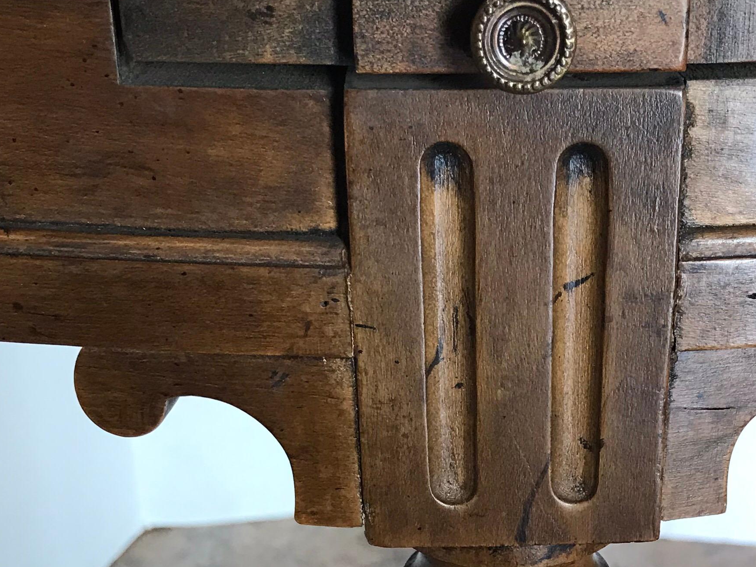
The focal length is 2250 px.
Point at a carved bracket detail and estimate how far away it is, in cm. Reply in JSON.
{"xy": [253, 391], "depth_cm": 43.5}
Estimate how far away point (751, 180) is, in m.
0.416
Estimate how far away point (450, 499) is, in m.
0.440
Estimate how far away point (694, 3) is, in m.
0.401
